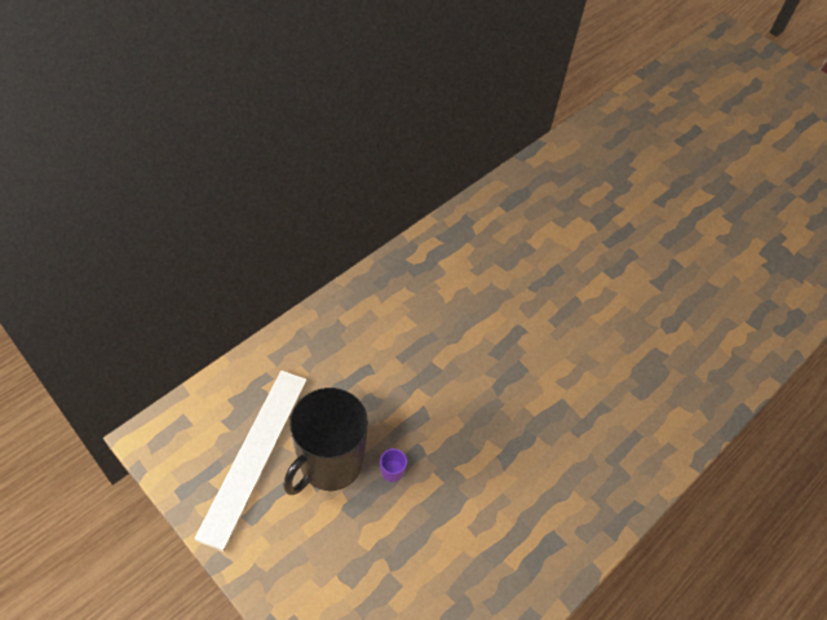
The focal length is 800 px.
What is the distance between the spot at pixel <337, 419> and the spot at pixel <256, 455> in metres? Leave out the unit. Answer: 0.11
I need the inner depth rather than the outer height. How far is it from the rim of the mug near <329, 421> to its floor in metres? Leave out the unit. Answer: 0.11
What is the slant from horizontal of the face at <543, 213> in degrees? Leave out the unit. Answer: 0
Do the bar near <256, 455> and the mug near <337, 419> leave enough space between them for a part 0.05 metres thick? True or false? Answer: False.
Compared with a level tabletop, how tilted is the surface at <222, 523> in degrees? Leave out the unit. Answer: 0
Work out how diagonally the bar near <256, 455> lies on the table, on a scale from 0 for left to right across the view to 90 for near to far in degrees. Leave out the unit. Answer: 71
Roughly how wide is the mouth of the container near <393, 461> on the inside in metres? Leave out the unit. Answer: 0.03
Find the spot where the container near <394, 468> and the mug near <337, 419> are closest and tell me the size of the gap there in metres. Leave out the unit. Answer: 0.02
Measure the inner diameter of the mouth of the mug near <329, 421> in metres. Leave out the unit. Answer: 0.08
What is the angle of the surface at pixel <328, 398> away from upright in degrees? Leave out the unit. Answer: 1
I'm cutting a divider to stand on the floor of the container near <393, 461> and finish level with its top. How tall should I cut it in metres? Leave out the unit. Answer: 0.03
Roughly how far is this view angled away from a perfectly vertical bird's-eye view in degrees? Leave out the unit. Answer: 34
